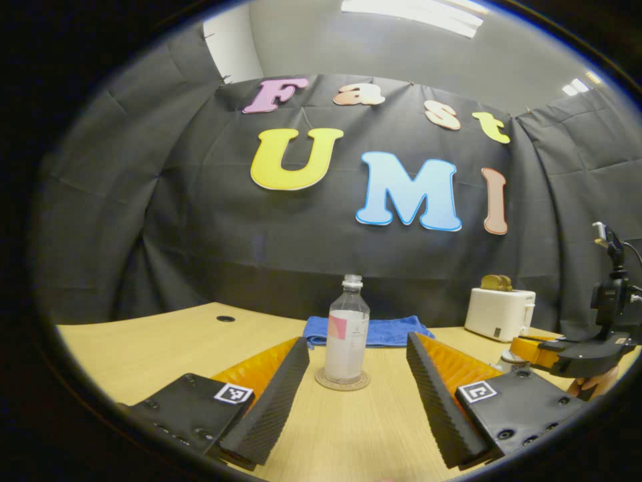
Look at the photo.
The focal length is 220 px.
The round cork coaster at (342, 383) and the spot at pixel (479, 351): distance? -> 36.8 cm
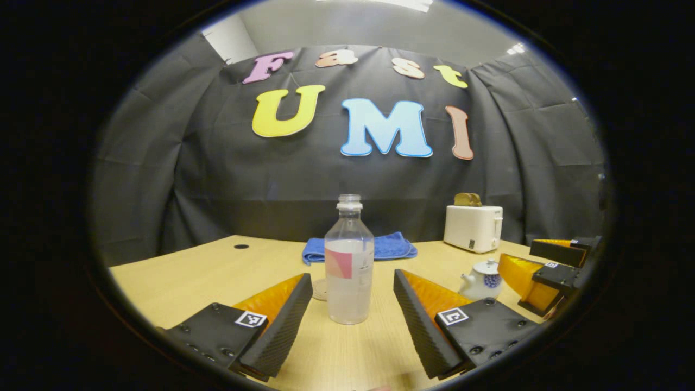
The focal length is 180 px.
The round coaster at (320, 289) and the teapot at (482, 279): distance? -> 29.1 cm
